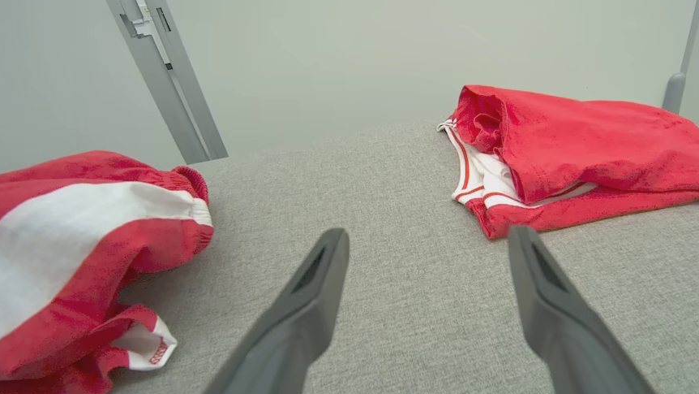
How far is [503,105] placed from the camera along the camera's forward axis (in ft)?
1.068

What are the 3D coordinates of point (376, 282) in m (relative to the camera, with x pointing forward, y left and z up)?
(0.245, -0.017, -0.052)

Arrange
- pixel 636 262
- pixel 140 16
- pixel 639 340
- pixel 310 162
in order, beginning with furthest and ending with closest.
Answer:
pixel 140 16
pixel 310 162
pixel 636 262
pixel 639 340

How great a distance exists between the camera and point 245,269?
0.278 meters

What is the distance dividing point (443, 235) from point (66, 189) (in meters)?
0.210

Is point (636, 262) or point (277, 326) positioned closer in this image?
point (277, 326)

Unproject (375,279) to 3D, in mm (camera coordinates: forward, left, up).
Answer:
(247, -16, -51)

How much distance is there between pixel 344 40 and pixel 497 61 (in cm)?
28.5

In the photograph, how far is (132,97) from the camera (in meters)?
0.725

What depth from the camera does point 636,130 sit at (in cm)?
29.9

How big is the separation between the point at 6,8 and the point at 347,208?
66.1 cm

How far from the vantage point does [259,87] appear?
728 mm

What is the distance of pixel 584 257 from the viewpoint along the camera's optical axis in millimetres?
227

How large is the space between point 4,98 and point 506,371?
33.50 inches

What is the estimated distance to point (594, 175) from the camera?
251mm

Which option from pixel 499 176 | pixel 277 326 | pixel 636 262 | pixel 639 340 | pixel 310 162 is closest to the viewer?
pixel 277 326

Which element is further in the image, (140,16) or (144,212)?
(140,16)

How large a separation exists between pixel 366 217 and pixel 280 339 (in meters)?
0.229

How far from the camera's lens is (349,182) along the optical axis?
0.352m

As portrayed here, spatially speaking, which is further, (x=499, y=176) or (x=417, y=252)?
(x=499, y=176)

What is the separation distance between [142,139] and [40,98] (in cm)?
15.5

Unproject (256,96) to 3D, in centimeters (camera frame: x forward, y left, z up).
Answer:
(73.5, 15.8, 17.5)

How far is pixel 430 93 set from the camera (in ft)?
2.455
